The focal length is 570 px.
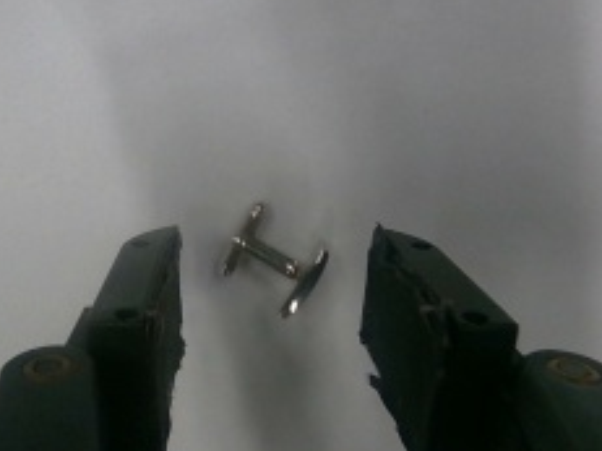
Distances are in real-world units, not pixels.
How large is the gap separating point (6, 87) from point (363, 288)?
0.087 metres

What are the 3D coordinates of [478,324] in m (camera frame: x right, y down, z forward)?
(0.023, 0.013, 0.077)

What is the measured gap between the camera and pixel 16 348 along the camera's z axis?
12.0cm

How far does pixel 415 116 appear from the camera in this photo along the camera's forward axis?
12.4 centimetres

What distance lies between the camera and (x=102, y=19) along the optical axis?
0.357 ft

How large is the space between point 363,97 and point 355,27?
0.046 ft

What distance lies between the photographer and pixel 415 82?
123 mm

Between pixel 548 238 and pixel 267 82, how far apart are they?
2.85 inches

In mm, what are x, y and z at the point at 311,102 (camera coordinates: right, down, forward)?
(2, -25, 120)

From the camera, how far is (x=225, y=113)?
11.7cm

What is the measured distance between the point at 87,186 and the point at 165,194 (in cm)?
1.7

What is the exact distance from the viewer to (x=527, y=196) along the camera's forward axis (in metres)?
0.133

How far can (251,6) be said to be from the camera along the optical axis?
11.4cm

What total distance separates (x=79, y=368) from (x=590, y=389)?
0.060 m

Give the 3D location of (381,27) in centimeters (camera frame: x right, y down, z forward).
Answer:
(1.6, -4.0, 11.9)

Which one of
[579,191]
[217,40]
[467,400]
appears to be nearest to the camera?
[467,400]

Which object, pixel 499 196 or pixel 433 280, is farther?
pixel 499 196

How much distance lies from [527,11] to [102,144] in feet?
0.297

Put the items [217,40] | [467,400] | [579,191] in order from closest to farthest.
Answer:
[467,400]
[217,40]
[579,191]

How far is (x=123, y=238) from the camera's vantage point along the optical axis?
4.69 inches

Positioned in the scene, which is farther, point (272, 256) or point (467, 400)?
point (272, 256)

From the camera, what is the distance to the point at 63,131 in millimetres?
112

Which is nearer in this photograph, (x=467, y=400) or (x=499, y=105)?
(x=467, y=400)
